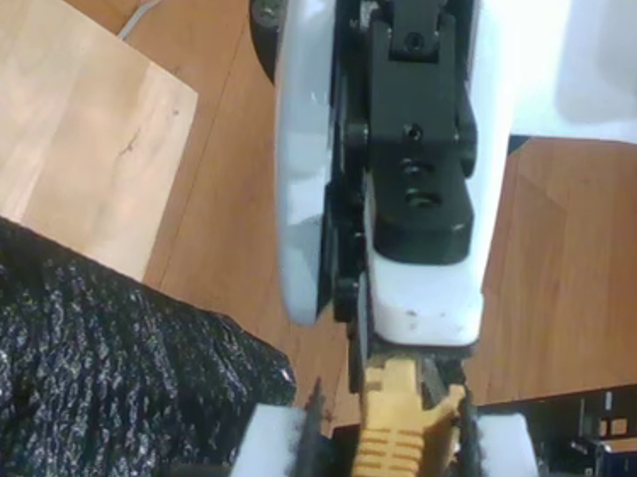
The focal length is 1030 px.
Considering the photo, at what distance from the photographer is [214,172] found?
1.763m

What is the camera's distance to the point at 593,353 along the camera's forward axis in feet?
7.737

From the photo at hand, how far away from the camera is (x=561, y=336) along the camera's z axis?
89.95 inches

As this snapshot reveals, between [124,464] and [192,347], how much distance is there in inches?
2.97

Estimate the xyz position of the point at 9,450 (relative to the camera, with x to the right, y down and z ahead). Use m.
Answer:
(-0.146, 0.100, 0.509)

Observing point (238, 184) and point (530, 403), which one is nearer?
point (530, 403)

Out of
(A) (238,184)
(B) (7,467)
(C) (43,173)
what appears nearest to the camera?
(B) (7,467)

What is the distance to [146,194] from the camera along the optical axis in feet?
2.311

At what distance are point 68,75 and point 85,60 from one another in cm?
1.8

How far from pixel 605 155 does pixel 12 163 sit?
2.137 m

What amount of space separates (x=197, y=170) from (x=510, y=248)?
793mm

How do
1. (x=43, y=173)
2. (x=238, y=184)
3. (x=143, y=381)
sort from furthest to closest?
(x=238, y=184)
(x=43, y=173)
(x=143, y=381)

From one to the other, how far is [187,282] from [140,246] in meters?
0.994

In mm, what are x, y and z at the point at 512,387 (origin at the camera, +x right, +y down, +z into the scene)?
(401, 310, 2131)

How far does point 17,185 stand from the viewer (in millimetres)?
649

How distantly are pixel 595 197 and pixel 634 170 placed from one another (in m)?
0.231

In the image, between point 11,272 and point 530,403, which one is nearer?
point 11,272

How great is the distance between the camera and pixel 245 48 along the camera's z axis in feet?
6.124

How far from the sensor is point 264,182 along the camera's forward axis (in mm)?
1835

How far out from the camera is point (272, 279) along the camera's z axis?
5.913 feet

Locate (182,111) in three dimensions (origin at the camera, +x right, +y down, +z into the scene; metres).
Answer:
(-0.096, -0.090, 0.740)

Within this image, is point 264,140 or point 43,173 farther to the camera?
point 264,140

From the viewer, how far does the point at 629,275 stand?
253.7 cm
